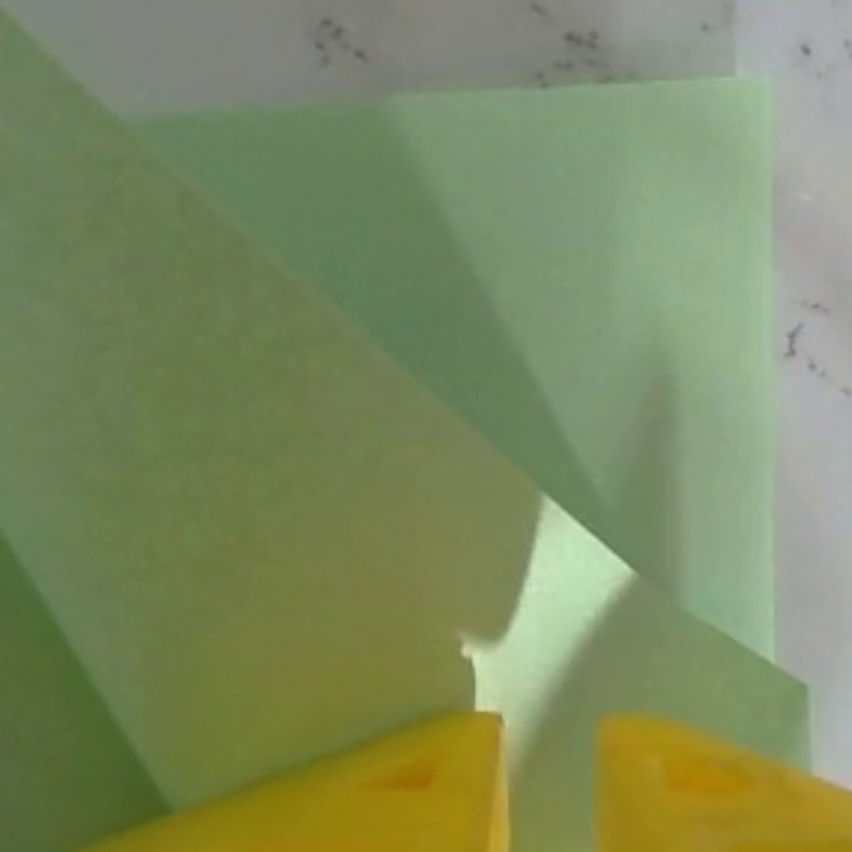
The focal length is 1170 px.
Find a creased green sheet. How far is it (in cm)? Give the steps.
Position in the image: (267, 536)
Edge pixels: (106, 696), (391, 361)
Size in the image = √((391 − 106)² + (696 − 361)²) = 440 px
Actual size ≈ 2.8 cm
Depth = focal length × actual size / size in the image = 1170 × 2.8 / 440 = 7.4 cm
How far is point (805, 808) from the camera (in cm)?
7.3
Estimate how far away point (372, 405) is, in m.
0.078
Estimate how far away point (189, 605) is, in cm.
7.3
